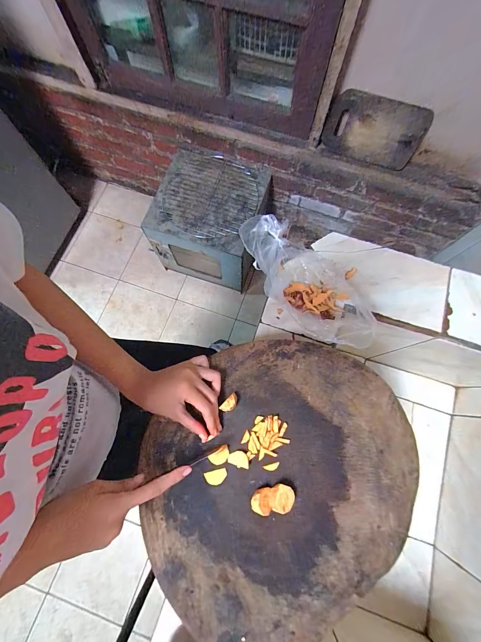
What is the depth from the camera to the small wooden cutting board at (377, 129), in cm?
89.2
